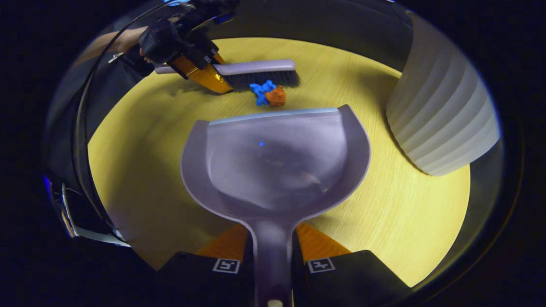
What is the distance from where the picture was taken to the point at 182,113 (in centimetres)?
24.9

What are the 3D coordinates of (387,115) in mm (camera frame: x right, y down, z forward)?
(188, -72, 193)

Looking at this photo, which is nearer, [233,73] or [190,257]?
[190,257]

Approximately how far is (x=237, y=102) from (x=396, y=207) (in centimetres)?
30.5

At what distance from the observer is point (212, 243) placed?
0.289 feet

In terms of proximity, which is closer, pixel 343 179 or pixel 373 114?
pixel 343 179

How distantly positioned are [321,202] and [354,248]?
0.281ft

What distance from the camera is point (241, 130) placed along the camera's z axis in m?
0.19

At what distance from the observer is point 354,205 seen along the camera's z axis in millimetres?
152

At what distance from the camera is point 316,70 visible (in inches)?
10.71

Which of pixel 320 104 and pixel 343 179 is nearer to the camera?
pixel 343 179

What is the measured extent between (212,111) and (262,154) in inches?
5.50

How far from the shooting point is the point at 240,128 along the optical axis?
190 mm

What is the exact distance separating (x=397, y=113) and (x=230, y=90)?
0.932ft

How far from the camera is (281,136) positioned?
0.18 metres

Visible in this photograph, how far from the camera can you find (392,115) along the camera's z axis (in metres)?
0.18

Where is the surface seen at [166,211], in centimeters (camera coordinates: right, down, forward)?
(-15.4, 9.4, 16.8)

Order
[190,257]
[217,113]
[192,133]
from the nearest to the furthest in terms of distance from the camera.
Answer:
[190,257] < [192,133] < [217,113]

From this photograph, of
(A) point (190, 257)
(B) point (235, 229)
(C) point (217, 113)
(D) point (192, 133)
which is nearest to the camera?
(A) point (190, 257)

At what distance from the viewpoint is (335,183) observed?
152mm

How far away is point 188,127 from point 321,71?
29.0 cm

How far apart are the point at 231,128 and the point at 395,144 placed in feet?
0.80

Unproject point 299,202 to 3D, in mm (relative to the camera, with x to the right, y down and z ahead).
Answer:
(27, 57, 151)
